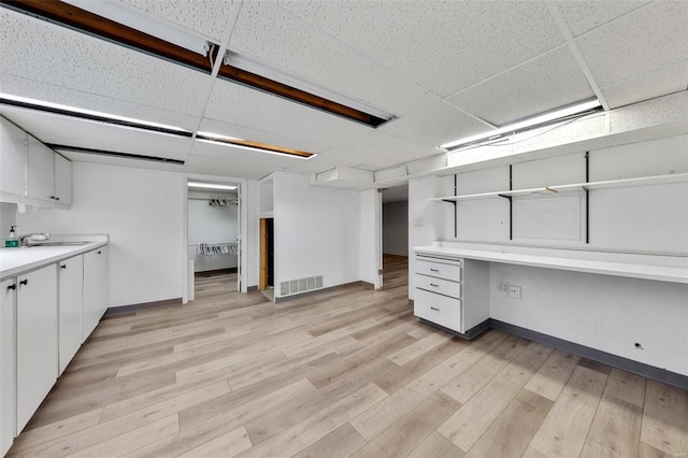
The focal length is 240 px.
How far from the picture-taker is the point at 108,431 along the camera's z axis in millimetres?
1463

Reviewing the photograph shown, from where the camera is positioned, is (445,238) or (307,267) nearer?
(445,238)

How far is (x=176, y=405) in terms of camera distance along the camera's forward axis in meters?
1.68

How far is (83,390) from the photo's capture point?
1810 mm

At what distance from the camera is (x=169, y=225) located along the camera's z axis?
3863 mm

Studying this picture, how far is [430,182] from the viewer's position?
139 inches

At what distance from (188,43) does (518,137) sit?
9.25 ft

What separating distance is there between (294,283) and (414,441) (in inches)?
120

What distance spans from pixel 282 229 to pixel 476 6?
11.8 feet

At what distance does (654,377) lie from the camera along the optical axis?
1.92 meters

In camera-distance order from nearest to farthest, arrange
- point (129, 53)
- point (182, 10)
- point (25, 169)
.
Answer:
1. point (182, 10)
2. point (129, 53)
3. point (25, 169)

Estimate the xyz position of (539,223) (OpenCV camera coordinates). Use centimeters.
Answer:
(214, -6, 260)

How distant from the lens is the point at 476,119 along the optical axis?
82.6 inches

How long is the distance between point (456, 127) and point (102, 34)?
98.1 inches

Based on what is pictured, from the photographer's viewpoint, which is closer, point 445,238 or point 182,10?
point 182,10

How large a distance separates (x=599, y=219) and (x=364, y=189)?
3419mm

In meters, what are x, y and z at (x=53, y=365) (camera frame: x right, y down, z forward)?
(-2.16, 1.01, 1.76)

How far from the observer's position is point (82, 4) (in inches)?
39.8

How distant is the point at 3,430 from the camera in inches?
47.9

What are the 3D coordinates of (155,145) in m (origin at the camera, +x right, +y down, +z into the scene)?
(-2.12, -0.93, 2.66)

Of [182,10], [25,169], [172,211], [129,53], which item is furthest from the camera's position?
[172,211]

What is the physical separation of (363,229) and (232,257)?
13.3 ft

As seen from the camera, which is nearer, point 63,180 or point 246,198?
point 63,180
